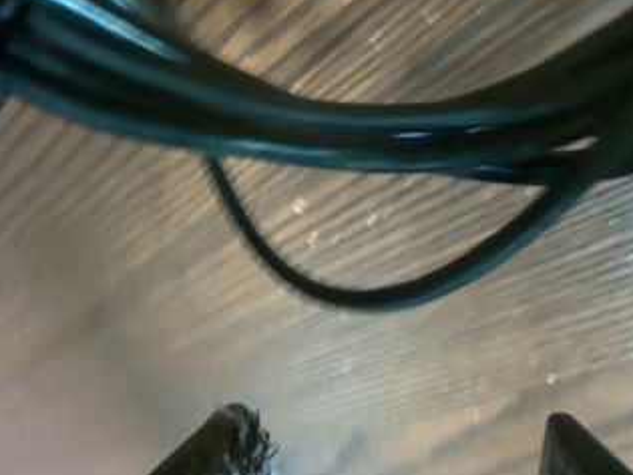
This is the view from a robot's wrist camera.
estimated depth of the spot at pixel (157, 405) (cm): 28.0
front-most of the spot at pixel (5, 113), the spot at pixel (89, 7): spot at pixel (89, 7)
depth order the spot at pixel (332, 45) vs the spot at pixel (398, 274) - farther: spot at pixel (398, 274)
point-to-point distance the spot at pixel (5, 113)–the spot at pixel (332, 45) (cm): 11.1
the spot at pixel (109, 423) camera range (cm): 31.3
the spot at pixel (89, 284) camera range (cm): 23.9
